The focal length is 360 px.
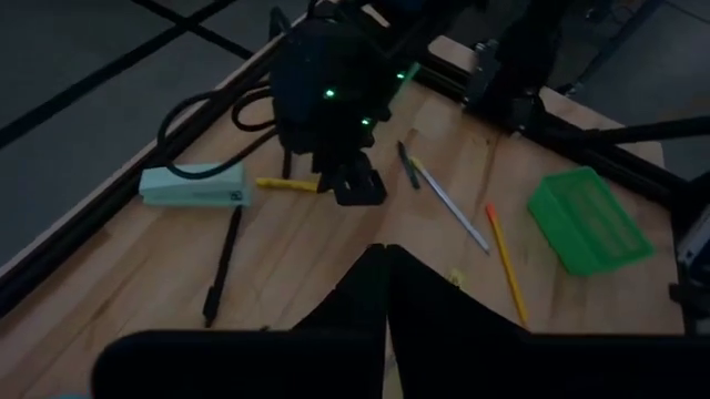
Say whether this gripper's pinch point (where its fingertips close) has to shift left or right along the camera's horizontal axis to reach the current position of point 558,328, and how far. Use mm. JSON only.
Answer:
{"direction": "right", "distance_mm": 249}

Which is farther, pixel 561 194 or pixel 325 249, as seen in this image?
pixel 561 194

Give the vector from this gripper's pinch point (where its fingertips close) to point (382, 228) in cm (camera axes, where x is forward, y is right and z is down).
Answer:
(36.5, 2.3, 1.5)

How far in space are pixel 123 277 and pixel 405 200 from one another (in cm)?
35.1

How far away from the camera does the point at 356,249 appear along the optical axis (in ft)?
1.48

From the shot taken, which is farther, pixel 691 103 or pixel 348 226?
pixel 691 103

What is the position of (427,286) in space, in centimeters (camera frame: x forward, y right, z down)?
(7.7, 1.5, 1.8)

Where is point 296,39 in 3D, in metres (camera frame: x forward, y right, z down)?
(0.274, -0.046, -0.125)

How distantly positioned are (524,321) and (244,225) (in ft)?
1.20

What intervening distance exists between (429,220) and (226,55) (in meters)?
1.69

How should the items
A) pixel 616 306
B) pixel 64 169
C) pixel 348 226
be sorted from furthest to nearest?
pixel 64 169
pixel 616 306
pixel 348 226

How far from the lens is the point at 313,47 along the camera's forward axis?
26.4 cm

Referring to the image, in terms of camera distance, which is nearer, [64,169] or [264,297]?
[264,297]

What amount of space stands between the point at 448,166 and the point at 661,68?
3.21m

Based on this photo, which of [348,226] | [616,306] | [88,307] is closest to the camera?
[88,307]

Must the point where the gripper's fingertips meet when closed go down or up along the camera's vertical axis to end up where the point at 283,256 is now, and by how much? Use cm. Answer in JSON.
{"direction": "down", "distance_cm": 4.4}

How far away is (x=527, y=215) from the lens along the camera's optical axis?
54.9 centimetres

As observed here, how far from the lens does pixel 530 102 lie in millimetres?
613

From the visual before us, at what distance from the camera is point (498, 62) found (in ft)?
1.96

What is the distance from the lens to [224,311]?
1.234 ft

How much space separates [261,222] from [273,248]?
0.04m

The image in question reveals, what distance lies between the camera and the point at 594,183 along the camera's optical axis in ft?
1.79

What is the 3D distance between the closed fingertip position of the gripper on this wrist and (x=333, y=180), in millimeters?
262

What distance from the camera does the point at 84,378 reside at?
32.0cm

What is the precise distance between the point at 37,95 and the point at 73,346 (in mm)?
1600

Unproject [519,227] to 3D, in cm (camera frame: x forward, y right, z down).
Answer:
(53.2, 24.1, 3.7)

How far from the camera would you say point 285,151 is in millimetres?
498
